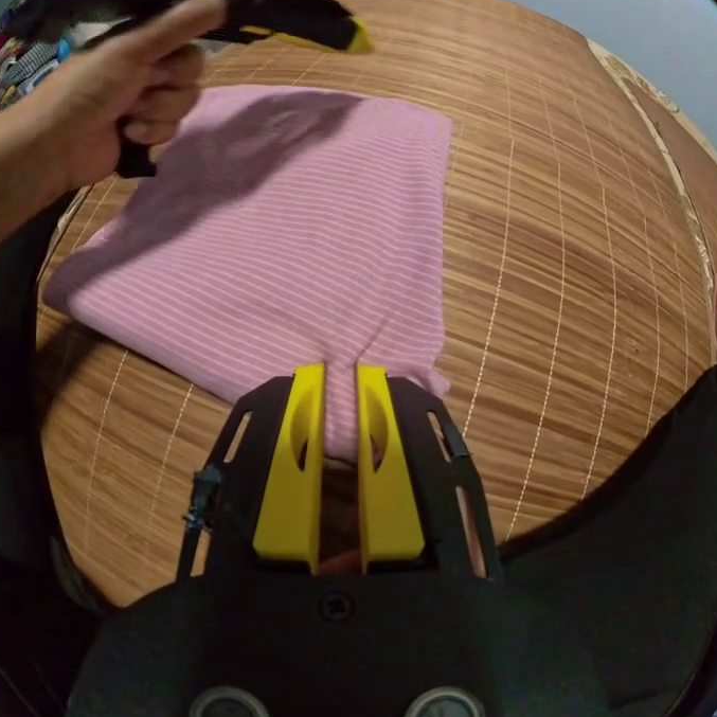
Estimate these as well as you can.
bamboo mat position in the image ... 574,216
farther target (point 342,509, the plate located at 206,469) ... no plate in this image
